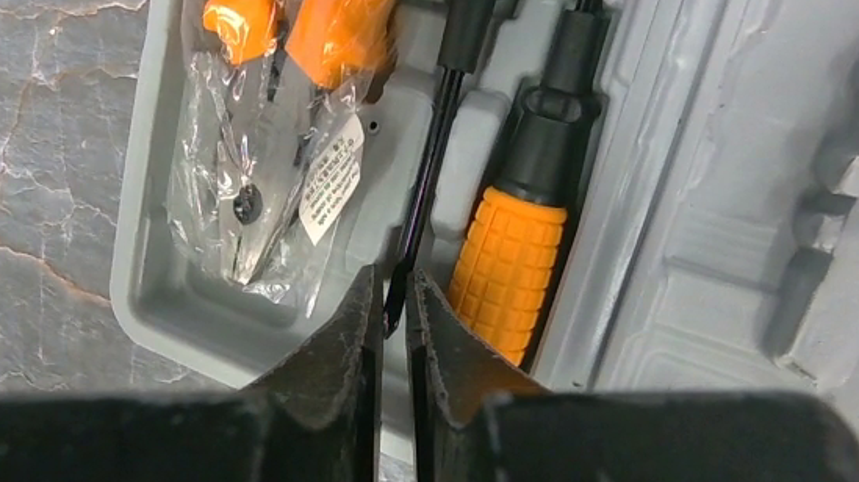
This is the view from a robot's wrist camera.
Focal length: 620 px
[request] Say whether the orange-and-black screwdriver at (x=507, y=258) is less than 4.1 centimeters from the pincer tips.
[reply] Yep.
